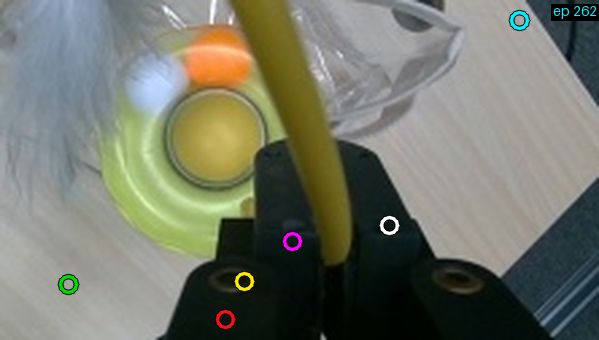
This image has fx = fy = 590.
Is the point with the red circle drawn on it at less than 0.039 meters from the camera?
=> no
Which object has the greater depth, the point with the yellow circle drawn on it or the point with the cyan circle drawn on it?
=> point with the cyan circle drawn on it
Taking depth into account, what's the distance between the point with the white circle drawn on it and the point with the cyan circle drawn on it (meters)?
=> 0.518
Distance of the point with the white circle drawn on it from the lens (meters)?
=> 0.082
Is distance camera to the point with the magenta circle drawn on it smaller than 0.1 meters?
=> yes
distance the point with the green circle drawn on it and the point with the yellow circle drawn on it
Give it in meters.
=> 0.434
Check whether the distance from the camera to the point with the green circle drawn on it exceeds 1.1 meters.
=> no
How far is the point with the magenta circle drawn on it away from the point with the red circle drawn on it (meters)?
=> 0.019
